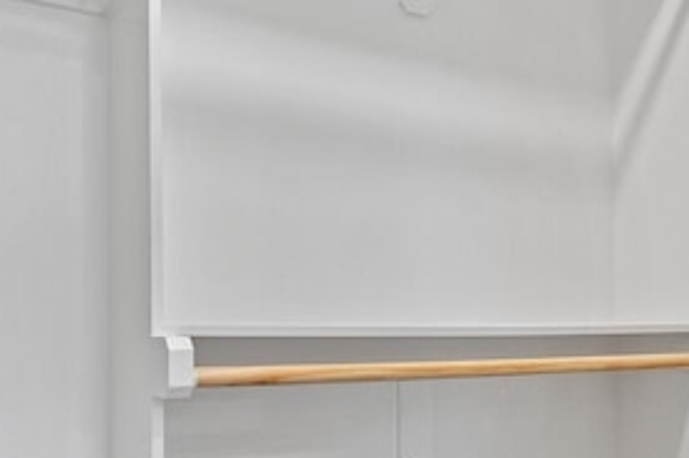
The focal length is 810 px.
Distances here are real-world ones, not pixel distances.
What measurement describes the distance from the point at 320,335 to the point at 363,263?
0.27 meters

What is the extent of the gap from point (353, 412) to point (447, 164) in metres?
0.53

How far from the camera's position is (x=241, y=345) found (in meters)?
1.30

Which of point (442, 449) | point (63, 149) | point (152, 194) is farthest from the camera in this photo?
point (442, 449)

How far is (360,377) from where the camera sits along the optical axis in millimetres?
1166

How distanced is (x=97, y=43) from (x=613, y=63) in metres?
1.16

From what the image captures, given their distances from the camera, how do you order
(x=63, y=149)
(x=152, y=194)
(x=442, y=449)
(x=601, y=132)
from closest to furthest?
(x=152, y=194)
(x=63, y=149)
(x=442, y=449)
(x=601, y=132)

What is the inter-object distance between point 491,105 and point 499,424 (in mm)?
668

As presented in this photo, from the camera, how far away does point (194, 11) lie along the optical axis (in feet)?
4.61

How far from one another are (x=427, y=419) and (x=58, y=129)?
84 cm

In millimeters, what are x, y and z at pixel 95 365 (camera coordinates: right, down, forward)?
(-393, 219, 1284)

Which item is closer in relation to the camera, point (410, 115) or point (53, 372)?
point (53, 372)

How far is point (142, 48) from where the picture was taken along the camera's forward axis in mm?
1125

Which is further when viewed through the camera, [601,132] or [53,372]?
[601,132]

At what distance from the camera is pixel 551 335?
1534 mm

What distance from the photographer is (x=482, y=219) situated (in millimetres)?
1671

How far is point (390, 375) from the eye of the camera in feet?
3.90

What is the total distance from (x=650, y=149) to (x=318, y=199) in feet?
2.59

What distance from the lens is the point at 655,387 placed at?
1720mm

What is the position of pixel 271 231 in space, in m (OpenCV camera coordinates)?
(-0.13, 0.01, 1.43)

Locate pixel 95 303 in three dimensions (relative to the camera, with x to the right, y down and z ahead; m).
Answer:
(-0.39, 0.12, 1.29)

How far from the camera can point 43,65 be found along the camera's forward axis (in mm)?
1292

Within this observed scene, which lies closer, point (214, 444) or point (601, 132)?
point (214, 444)
